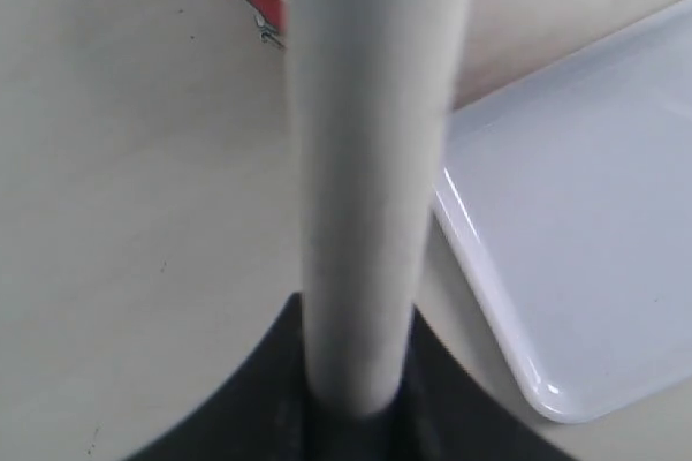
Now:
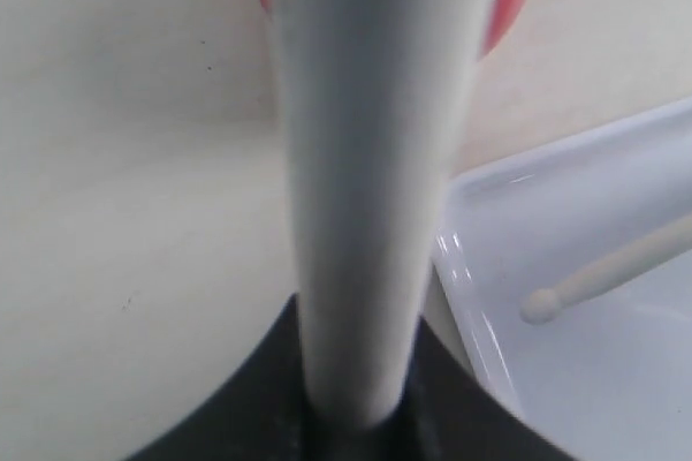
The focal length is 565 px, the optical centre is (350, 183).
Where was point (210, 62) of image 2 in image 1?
[191, 31]
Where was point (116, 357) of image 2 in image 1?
[164, 312]
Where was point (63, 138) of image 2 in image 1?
[71, 126]
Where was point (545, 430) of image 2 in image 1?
[536, 330]
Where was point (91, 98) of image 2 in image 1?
[86, 83]
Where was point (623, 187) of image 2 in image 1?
[604, 105]
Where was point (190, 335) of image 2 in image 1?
[223, 288]
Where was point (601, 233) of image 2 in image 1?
[584, 153]
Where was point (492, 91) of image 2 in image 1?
[472, 24]
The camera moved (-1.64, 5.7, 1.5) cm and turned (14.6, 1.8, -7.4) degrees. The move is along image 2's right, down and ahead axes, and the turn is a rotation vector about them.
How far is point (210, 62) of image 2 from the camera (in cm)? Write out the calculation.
Match in image 1: (191, 31)
Lens distortion: small
Without the rotation = (191, 31) rotated by (-14.6, -1.8, 7.4) degrees = (189, 158)
Parallax in y = 158 - 62 = 96 px
Pixels from centre = 158 - 183 = -25 px
Depth = (focal length · move down - pixels from centre · move ahead) / parallax = (565 · 5.7 - (-25) · 1.5) / 96 = (3220.5 - (-37.5)) / 96 = 3258 / 96 = 33.9 cm
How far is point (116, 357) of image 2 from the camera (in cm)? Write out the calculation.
Match in image 1: (164, 312)
Lens distortion: small
Without the rotation = (164, 312) rotated by (-14.6, -1.8, 7.4) degrees = (99, 449)
Parallax in y = 449 - 357 = 92 px
Pixels from centre = 449 - 183 = 266 px
Depth = (focal length · move down - pixels from centre · move ahead) / parallax = (565 · 5.7 - 266 · 1.5) / 92 = (3220.5 - 399) / 92 = 2821.5 / 92 = 30.7 cm
